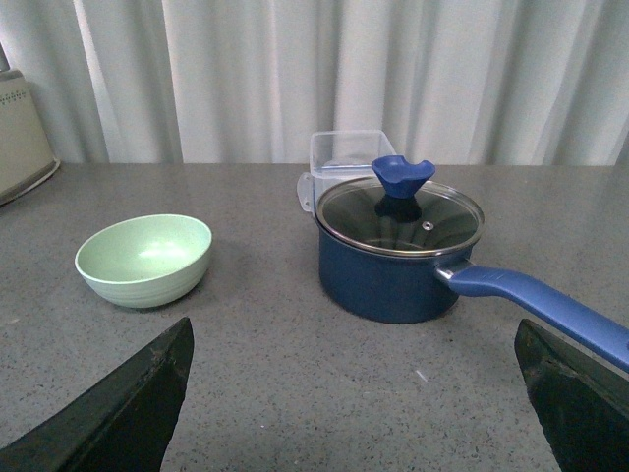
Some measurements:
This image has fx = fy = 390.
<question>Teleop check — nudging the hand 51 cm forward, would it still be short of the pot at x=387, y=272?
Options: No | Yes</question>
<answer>No</answer>
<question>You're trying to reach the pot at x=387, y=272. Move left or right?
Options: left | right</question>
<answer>right</answer>
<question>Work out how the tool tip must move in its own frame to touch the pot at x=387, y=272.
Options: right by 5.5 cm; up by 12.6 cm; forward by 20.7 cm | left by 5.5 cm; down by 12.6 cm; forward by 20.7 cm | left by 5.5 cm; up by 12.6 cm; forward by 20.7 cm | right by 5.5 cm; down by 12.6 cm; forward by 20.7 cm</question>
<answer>right by 5.5 cm; down by 12.6 cm; forward by 20.7 cm</answer>
